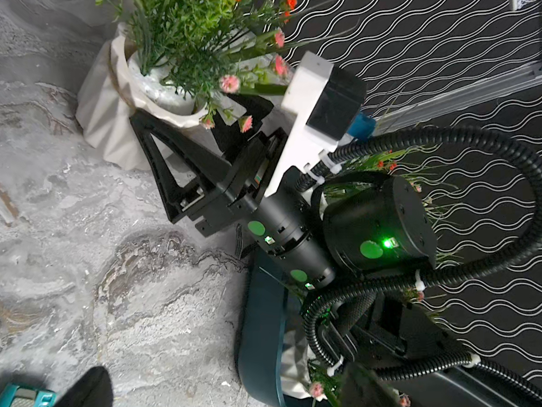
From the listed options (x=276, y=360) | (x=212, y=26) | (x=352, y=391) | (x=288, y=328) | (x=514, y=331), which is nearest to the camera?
(x=352, y=391)

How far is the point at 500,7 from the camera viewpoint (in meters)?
0.594

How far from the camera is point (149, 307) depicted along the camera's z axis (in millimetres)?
278

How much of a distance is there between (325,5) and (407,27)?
17.5cm

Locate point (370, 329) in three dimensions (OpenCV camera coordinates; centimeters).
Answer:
(8.5, 10.4, 28.4)

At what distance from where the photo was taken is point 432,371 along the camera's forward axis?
0.258 meters

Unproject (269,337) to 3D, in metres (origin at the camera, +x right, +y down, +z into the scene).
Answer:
(-0.004, 0.133, 0.327)

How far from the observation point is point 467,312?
76.0 cm

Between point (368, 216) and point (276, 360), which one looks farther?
point (276, 360)

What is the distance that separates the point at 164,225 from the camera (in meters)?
0.307

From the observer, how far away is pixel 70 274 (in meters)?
0.225

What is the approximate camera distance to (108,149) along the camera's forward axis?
243 mm

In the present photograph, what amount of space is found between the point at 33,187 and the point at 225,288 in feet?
0.735

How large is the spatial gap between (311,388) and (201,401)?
0.116 metres

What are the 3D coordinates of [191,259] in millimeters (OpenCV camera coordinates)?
(-89, 57, 329)

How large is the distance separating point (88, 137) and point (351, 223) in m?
0.222

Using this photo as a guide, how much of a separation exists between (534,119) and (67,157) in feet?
2.994

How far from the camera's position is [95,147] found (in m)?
0.249

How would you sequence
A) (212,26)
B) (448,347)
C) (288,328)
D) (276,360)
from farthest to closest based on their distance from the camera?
(288,328) > (276,360) > (448,347) > (212,26)

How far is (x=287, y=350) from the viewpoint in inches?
13.35

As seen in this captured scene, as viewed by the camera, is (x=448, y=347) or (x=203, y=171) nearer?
(x=203, y=171)

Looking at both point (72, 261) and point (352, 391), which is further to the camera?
point (72, 261)

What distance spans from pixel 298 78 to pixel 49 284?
224 mm
